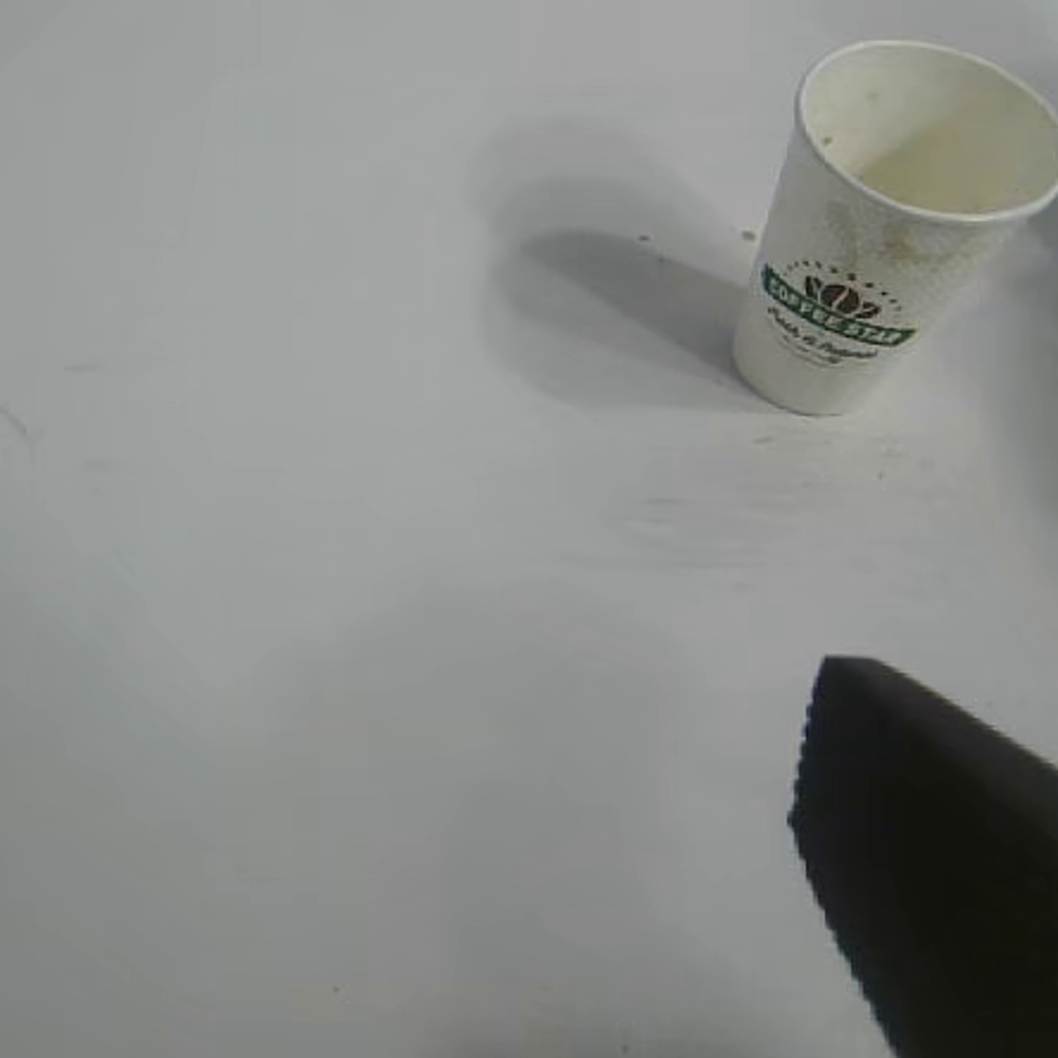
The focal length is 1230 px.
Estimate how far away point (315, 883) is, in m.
0.36
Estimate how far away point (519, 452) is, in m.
0.45
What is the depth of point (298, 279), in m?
0.50
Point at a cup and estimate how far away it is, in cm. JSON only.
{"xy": [926, 155], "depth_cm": 44.8}
